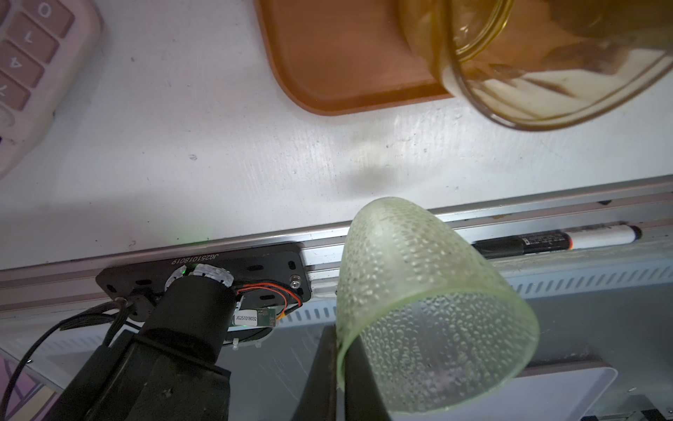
How far away from the viewer does the tray located at (328, 54) sit? It's roughly 14.3 centimeters from the lens.
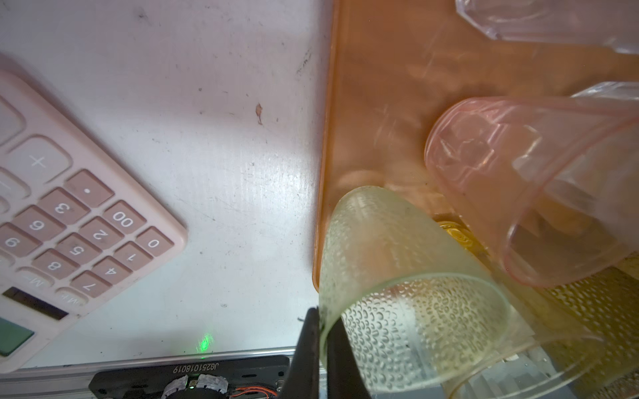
How far away from the viewer does the tray located at (380, 86) sit? It's roughly 12.6 centimeters from the lens.
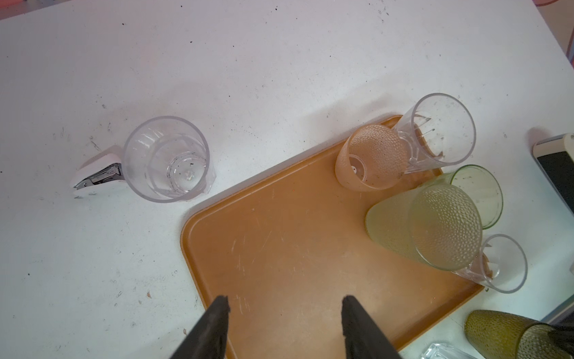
How far away from the viewer does the white stapler located at (97, 174) sit? It's roughly 28.0 centimeters from the lens.
